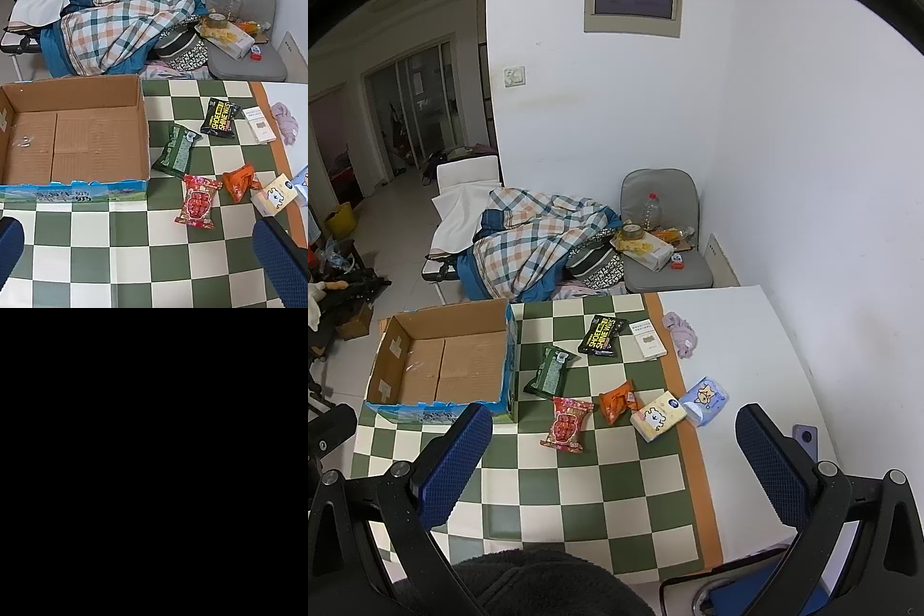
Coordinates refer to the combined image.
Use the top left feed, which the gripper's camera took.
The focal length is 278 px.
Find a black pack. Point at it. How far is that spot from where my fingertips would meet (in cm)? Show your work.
Where the fingertips would meet: pixel (137, 209), depth ≈ 13.1 cm
Black pack: pixel (221, 118), depth ≈ 66.2 cm
Forward = object depth − fingertip depth = 66.2 − 13.1 = 53.1 cm
Right of the fingertips ≈ 20.4 cm
Down from the fingertips ≈ -8.0 cm
Straight-line distance = √(forward² + right² + down²) = √(53.1² + 20.4² + (-8.0)²) = 57.4 cm
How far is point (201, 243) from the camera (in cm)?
52.8
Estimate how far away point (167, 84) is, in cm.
73.9
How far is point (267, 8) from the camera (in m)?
1.22
